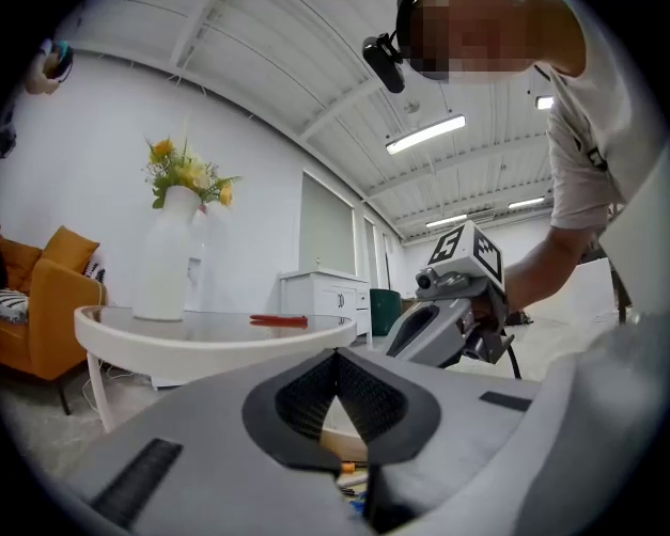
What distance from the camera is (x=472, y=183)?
2.919 m

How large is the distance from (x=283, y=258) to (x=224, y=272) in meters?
0.635

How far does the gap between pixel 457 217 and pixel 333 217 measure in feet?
12.050

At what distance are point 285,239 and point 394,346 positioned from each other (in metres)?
1.763

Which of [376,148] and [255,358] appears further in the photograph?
[376,148]

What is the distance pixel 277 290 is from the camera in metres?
1.562

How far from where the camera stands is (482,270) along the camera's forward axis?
0.415ft

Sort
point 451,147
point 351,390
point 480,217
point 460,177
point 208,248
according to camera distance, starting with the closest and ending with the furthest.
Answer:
1. point 351,390
2. point 208,248
3. point 451,147
4. point 460,177
5. point 480,217

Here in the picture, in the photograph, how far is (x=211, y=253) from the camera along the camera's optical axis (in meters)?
1.112

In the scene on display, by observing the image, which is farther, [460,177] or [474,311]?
[460,177]

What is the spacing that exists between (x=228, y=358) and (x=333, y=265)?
2.425 m

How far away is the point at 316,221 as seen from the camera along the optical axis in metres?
2.378

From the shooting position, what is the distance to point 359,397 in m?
0.073

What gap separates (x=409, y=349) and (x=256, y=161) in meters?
2.178

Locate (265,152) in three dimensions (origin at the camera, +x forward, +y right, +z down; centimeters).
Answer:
(167.2, -87.1, -145.7)

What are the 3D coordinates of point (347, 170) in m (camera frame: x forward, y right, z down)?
(2.851, 0.252, -1.907)

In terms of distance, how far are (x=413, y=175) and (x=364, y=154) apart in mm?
1101

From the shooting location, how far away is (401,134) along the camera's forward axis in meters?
2.028

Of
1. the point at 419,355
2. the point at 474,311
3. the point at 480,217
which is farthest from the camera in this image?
the point at 480,217

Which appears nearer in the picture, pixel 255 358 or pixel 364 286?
pixel 255 358

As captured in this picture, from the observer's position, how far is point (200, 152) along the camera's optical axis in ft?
3.458

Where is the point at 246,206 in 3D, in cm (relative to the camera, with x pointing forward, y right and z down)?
(142.1, -87.7, -60.8)

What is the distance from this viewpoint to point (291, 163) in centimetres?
200.8
